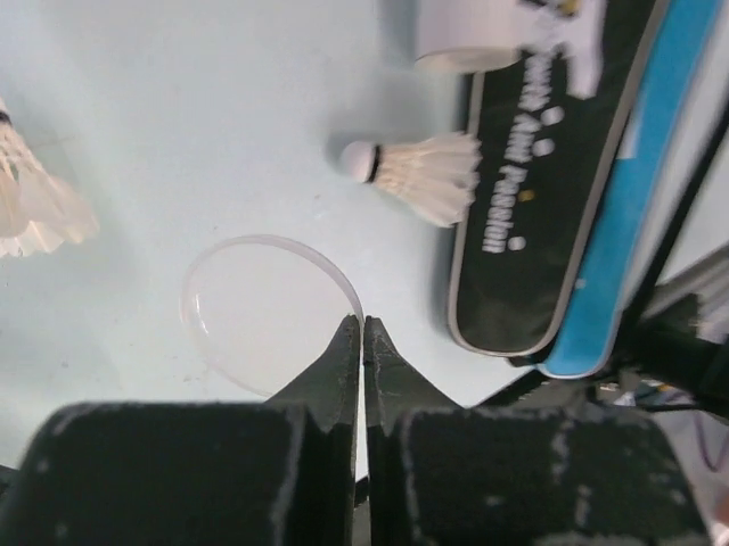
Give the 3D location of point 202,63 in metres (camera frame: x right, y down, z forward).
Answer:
(-0.095, -0.121, 0.251)

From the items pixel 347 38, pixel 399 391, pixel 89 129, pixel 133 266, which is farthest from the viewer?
pixel 347 38

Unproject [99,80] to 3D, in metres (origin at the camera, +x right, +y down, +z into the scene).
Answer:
(-0.141, -0.103, 0.231)

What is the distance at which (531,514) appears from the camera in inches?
1.18

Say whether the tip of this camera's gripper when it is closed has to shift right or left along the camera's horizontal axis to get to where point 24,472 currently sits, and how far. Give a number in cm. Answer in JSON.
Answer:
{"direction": "left", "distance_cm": 2.3}

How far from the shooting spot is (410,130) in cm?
32.1

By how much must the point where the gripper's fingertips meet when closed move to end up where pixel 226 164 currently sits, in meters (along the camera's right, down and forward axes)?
(-0.085, -0.086, 0.120)

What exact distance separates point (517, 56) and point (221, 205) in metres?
0.241

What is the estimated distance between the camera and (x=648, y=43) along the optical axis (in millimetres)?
383

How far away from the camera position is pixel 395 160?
0.946 feet

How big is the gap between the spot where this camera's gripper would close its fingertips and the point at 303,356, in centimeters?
5.1

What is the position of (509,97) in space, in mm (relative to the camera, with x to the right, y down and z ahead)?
(106, -135, 333)

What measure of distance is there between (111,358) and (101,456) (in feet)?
0.882

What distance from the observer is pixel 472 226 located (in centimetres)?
34.6

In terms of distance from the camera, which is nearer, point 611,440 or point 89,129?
point 611,440

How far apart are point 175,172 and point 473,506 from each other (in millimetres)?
268

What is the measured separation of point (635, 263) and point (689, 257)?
0.353ft

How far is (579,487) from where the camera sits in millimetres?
31

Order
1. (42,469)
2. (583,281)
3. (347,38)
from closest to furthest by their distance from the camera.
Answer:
1. (42,469)
2. (347,38)
3. (583,281)

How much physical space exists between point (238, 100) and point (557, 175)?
0.251 meters

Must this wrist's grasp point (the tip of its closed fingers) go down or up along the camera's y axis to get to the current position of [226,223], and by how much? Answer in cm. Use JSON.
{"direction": "up", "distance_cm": 5.1}

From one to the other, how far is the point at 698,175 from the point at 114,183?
1.898ft

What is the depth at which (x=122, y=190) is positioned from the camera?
0.247 meters

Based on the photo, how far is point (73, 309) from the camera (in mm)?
248

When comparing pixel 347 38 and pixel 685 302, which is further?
pixel 685 302

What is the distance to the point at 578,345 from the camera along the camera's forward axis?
0.437 m

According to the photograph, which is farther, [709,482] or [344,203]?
[709,482]
